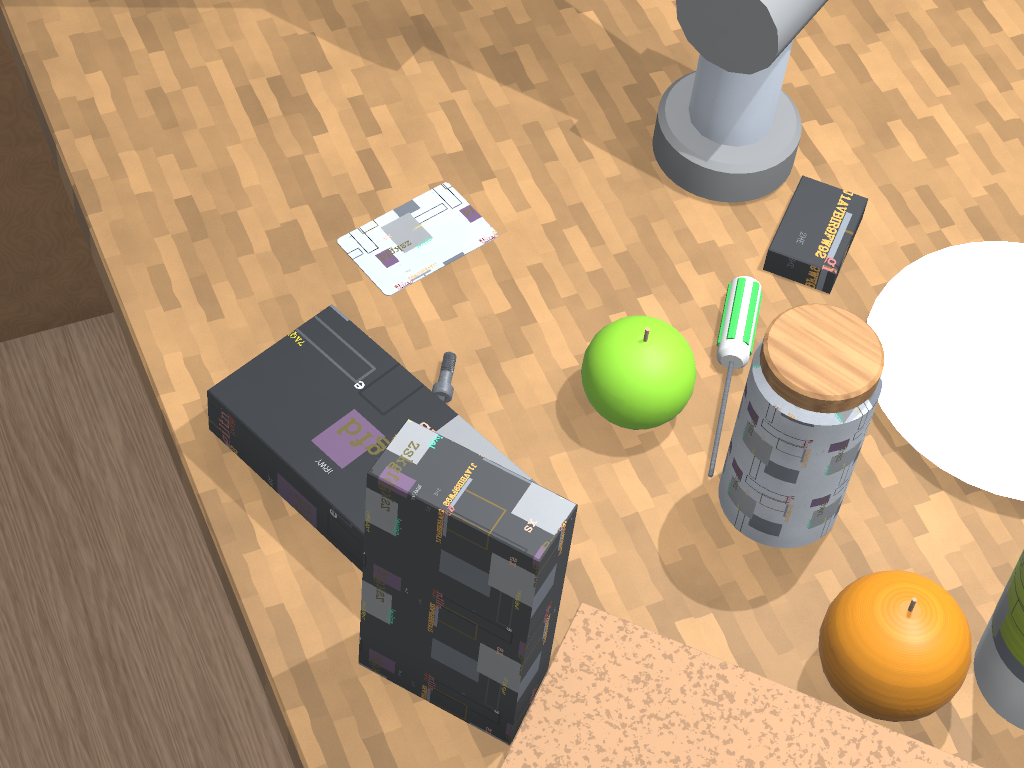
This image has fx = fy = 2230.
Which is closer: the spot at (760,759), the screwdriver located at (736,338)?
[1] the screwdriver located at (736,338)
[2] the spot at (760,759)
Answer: 2
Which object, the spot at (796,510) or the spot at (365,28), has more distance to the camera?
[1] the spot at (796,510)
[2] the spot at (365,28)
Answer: 2
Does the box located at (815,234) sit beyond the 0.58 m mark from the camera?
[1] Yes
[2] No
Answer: 1
